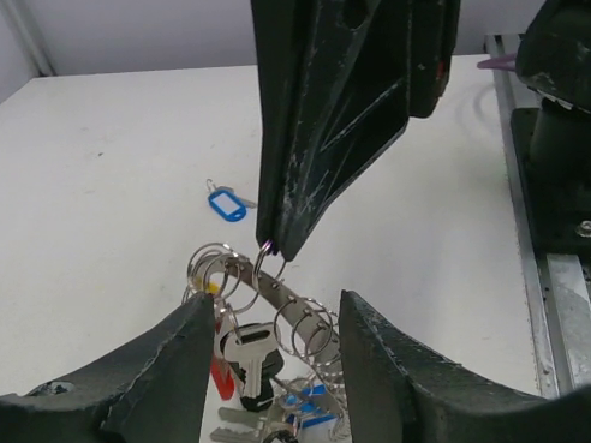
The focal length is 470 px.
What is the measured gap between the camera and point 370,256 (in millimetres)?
376

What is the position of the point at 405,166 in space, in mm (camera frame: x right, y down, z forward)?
(105, -52, 458)

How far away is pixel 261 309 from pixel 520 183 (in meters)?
0.255

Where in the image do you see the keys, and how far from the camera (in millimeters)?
(248,366), 190 millimeters

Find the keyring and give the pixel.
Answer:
(308,330)

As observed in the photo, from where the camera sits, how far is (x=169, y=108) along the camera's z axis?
616 millimetres

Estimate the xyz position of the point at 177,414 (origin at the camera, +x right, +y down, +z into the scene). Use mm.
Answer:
(-25, 40, 95)

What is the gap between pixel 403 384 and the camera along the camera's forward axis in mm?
77

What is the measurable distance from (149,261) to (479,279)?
268 millimetres

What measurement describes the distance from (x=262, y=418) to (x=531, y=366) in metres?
0.169

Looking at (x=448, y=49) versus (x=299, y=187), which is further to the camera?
(x=448, y=49)

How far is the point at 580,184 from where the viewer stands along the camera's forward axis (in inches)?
15.41

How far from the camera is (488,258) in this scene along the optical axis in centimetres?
35.9

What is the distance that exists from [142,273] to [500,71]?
468 mm

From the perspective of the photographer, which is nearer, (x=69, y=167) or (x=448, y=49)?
(x=448, y=49)

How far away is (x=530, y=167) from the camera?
415 millimetres

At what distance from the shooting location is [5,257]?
43.3cm

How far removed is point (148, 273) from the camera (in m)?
0.393

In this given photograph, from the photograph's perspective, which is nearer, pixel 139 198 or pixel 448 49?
pixel 448 49
